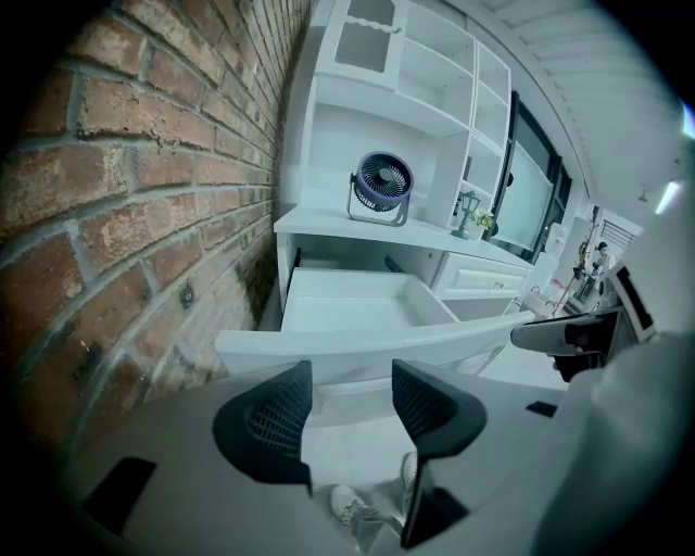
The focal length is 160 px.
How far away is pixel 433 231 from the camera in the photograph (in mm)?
525

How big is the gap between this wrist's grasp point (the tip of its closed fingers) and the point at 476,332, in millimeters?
105

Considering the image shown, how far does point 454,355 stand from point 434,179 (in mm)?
978

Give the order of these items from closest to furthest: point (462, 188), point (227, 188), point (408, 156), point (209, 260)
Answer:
point (209, 260) < point (227, 188) < point (462, 188) < point (408, 156)

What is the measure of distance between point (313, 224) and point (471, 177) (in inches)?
42.88

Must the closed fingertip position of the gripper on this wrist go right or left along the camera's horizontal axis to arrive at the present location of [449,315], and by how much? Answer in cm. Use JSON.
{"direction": "right", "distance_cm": 19.7}

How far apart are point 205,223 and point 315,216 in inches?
9.41

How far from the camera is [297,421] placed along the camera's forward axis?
0.237ft

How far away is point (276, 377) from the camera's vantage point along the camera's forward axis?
7.1 centimetres

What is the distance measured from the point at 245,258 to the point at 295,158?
0.63 m

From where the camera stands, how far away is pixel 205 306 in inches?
9.16

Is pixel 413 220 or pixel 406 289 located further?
pixel 413 220

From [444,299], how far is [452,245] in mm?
160

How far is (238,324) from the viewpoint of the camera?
37.0 cm

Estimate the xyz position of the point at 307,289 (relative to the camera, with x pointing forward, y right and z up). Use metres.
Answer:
(0.402, -0.106, -0.024)

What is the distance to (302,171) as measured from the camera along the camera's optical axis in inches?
20.02

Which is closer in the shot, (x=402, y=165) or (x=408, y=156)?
(x=402, y=165)

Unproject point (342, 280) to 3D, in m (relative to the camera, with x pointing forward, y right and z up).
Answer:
(0.415, -0.020, -0.002)

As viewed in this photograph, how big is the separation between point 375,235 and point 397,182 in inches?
7.94

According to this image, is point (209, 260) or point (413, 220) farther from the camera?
point (413, 220)

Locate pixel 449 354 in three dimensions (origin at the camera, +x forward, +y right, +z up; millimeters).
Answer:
(122, 85, -65)

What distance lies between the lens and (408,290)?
471mm

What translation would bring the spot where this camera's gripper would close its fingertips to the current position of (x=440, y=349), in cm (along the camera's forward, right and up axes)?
(0.7, 6.4, -0.3)

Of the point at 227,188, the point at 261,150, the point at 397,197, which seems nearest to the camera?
the point at 227,188

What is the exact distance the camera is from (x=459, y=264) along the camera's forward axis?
38.8cm

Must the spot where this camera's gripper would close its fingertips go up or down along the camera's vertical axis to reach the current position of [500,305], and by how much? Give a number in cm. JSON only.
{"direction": "down", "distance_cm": 7.5}

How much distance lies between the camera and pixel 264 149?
1.426ft
